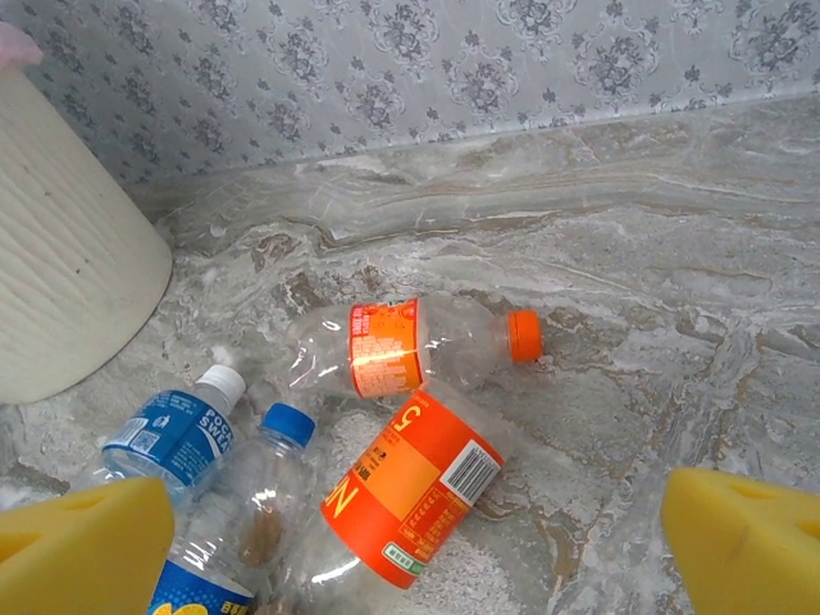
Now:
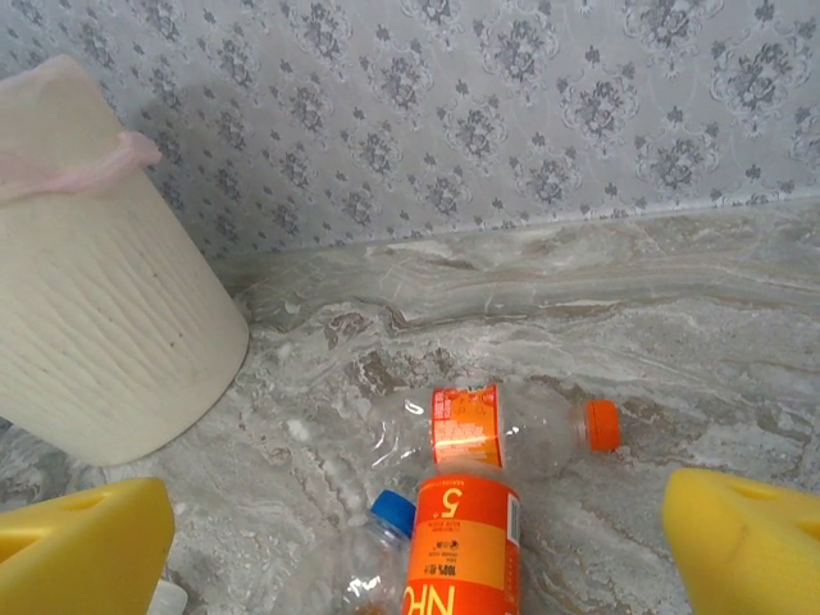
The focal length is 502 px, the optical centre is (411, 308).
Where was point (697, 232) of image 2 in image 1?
[633, 139]
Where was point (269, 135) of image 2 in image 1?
[178, 35]
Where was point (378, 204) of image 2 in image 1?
[306, 116]
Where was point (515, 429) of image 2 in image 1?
[435, 342]
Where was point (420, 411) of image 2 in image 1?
[338, 328]
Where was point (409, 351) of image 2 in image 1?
[337, 271]
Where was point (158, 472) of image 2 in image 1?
[77, 406]
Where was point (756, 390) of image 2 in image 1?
[677, 295]
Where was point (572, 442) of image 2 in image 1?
[495, 354]
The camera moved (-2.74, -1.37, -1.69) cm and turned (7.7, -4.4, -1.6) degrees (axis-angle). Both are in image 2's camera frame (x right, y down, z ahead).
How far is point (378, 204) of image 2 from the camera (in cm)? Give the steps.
Match in image 1: (306, 116)
Lens distortion: small
With the camera's turn undone = (306, 116) rotated by (-7.7, 4.4, 1.6) degrees = (353, 190)
Parallax in x = 353 - 378 = -25 px
Pixels from centre = 353 - 411 = -58 px
Depth = (focal length * move right - pixels from centre * move ahead) / parallax = (502 * (-2.74) - (-58) * (-1.69)) / (-25) = (-1375.48 - 98.02) / (-25) = -1473.5 / (-25) = 58.9 cm
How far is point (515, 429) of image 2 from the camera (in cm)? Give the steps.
Match in image 1: (435, 342)
Lens distortion: small
With the camera's turn undone = (435, 342) rotated by (-7.7, 4.4, 1.6) degrees = (473, 413)
Parallax in x = 473 - 515 = -42 px
Pixels from centre = 473 - 411 = 62 px
Depth = (focal length * move right - pixels from centre * move ahead) / parallax = (502 * (-2.74) - 62 * (-1.69)) / (-42) = (-1375.48 - (-104.78)) / (-42) = -1270.7 / (-42) = 30.3 cm
